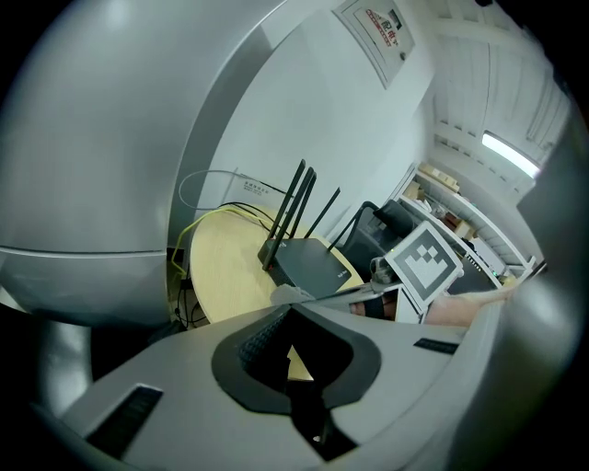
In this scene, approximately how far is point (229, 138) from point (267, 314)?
52.6 centimetres

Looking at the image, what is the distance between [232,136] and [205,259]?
1.370ft

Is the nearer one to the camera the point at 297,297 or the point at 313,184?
the point at 297,297

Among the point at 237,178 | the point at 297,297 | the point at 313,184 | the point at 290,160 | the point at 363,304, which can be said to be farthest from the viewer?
the point at 290,160

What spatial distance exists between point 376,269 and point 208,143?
566mm

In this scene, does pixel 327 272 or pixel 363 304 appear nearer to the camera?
pixel 363 304

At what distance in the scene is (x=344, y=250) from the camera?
3.277ft

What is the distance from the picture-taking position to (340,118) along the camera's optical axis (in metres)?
0.51

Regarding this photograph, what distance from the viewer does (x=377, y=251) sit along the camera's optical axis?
0.99 m

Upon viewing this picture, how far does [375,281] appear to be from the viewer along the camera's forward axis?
0.490 ft

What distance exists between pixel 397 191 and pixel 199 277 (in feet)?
7.68

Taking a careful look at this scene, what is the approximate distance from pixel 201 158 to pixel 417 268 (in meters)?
0.60

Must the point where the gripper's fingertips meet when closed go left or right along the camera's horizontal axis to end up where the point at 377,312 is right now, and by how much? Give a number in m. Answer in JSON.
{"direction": "right", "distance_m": 0.082}

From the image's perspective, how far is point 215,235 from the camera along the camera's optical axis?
11.39 inches

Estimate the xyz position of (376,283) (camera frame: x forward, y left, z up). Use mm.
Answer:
(143, -99, -61)

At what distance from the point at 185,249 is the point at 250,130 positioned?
642 mm

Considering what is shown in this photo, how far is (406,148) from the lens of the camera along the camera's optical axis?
1.20 m

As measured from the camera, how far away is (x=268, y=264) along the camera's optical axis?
25.8cm

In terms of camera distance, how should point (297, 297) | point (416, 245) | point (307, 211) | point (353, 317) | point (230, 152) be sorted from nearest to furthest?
1. point (353, 317)
2. point (416, 245)
3. point (297, 297)
4. point (230, 152)
5. point (307, 211)

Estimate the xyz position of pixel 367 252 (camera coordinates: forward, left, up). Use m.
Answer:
(0.996, -0.580, -0.162)

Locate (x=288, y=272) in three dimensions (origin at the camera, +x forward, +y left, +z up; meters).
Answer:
(0.258, 0.009, -0.078)

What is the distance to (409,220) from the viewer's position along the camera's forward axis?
34.27 inches

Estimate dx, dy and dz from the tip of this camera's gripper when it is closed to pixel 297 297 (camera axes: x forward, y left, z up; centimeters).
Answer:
(7.6, 0.1, -4.0)

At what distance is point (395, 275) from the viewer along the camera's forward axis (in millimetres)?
123

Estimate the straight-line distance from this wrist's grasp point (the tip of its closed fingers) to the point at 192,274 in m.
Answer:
0.19

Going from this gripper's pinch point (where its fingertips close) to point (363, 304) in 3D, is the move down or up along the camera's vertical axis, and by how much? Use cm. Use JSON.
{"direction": "down", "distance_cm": 2.5}

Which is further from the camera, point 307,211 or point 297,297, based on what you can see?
point 307,211
